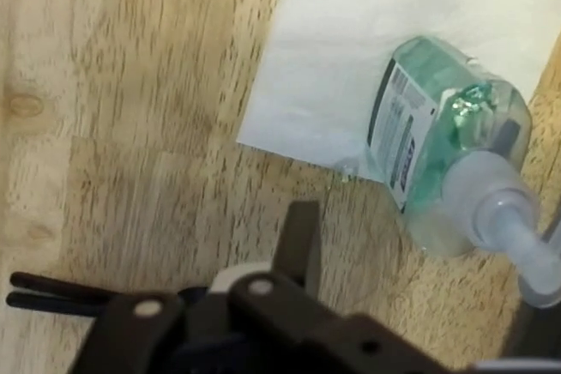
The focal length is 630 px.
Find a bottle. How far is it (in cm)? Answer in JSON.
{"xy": [448, 140], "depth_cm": 23.0}
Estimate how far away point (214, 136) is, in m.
0.32
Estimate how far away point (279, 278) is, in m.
0.12
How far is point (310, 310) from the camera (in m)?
0.11
